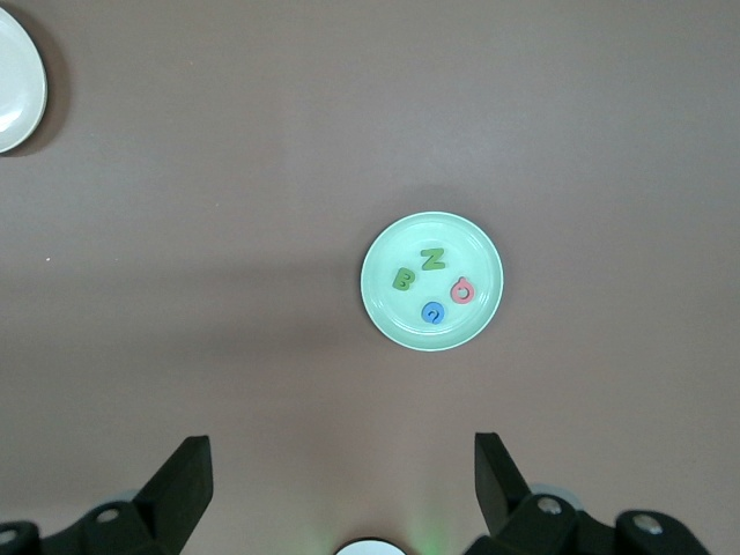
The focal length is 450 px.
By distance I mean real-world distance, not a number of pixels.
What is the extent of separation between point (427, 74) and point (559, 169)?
8.73 inches

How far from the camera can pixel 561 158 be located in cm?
61.2

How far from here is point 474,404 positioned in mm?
680

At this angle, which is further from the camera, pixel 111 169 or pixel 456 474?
pixel 456 474

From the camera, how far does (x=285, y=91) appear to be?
0.603 meters

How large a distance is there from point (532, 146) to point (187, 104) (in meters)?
0.475

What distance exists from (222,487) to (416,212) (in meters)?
0.532

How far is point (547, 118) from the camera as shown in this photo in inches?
23.72

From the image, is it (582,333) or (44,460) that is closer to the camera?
(582,333)

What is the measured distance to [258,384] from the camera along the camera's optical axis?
68.1 centimetres

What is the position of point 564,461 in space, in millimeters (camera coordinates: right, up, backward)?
(300, -285, -694)

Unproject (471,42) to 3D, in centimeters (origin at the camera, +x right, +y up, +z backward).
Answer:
(13.0, 31.3, -58.7)

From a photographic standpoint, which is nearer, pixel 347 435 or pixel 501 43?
pixel 501 43

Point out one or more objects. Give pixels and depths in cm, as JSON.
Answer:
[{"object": "mint plate", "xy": [399, 319], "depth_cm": 65.4}]

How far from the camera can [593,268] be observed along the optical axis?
63.9 cm

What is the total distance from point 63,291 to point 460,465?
2.165 ft

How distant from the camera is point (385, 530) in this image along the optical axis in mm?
722

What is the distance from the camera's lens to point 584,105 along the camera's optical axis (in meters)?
0.598
